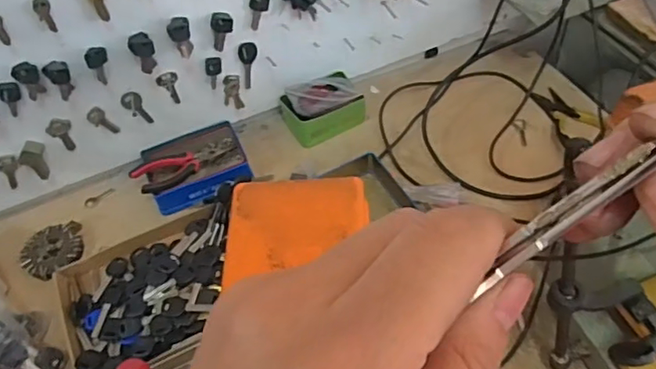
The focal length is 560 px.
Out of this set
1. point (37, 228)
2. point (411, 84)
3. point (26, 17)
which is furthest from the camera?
point (411, 84)

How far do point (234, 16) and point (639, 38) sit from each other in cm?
55.6

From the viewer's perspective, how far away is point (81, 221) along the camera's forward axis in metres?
0.82

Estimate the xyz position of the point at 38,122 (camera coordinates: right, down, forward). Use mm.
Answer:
(-381, -82, 748)

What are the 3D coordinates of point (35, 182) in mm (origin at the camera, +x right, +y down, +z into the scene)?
(-416, -2, 807)

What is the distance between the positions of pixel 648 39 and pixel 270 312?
82.6cm

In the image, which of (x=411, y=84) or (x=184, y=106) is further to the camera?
(x=411, y=84)

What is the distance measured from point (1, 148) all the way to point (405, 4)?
0.60 m

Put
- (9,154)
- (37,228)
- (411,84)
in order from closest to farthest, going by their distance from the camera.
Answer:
(9,154), (37,228), (411,84)

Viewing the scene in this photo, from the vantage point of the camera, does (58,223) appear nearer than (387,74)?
Yes

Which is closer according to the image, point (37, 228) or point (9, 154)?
point (9, 154)

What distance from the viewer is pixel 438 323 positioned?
112 mm

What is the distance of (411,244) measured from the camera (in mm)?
115

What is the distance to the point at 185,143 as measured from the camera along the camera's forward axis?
2.808 ft

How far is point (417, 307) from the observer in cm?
11.0

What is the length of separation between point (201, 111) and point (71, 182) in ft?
0.74

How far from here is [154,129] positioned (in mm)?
834

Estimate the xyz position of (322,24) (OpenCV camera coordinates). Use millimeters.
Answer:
(-8, -231, 814)

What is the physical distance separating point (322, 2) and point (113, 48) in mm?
281

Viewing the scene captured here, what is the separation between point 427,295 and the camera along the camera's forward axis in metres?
0.11

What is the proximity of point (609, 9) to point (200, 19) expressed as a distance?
1.916 feet

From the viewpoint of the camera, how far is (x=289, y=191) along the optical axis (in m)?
0.47

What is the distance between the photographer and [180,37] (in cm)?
70.3
